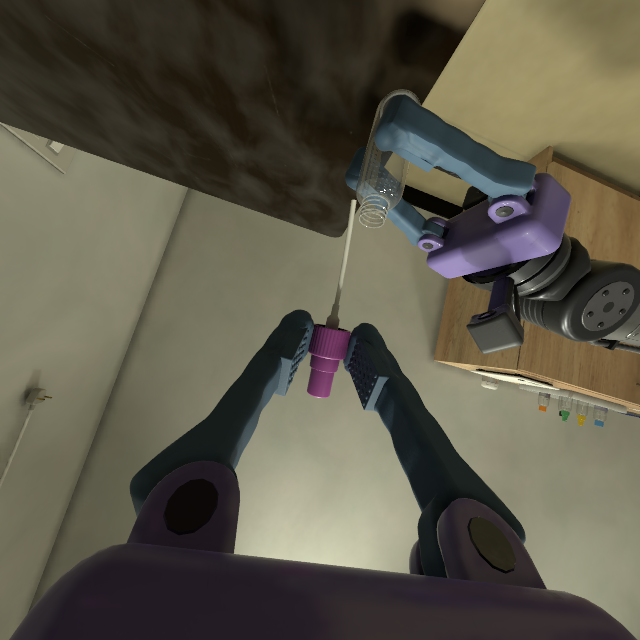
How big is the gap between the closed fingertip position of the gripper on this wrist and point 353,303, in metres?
0.979

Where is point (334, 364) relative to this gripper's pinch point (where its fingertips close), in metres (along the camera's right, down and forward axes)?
(0.003, 0.013, -0.008)

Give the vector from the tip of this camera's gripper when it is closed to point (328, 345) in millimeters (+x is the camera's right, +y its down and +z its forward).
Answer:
(-1, 2, -13)

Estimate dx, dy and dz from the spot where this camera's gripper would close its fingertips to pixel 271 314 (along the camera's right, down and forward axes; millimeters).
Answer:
(-216, -35, 892)

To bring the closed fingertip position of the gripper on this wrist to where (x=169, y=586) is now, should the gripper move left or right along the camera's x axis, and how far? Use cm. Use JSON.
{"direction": "left", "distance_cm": 2.4}

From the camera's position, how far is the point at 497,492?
1141 millimetres

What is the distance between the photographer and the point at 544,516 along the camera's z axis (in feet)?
3.854

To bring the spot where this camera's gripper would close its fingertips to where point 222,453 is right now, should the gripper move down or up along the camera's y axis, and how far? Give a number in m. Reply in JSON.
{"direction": "down", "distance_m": 0.023}

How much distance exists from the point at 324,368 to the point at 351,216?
3.20 inches

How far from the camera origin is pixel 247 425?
7.1 centimetres

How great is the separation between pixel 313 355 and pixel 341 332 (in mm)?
21

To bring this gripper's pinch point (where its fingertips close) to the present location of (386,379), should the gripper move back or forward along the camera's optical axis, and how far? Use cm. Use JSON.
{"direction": "back", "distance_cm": 3.6}

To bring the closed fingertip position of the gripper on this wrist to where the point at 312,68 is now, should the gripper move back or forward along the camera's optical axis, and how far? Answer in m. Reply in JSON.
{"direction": "forward", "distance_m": 0.019}

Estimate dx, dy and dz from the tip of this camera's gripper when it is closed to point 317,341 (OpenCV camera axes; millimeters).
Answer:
(-6, 0, -11)

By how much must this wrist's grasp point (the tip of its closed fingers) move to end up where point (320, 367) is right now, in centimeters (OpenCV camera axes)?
(-0.5, 1.4, -0.9)

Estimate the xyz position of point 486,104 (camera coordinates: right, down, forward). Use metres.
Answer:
(0.550, -0.711, 0.779)

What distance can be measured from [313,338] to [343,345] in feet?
0.054

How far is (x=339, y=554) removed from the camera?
0.988 metres

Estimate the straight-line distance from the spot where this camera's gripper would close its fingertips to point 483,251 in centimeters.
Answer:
13.4

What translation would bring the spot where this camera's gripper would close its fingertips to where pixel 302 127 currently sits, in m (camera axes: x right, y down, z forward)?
(-0.020, -0.172, 0.063)
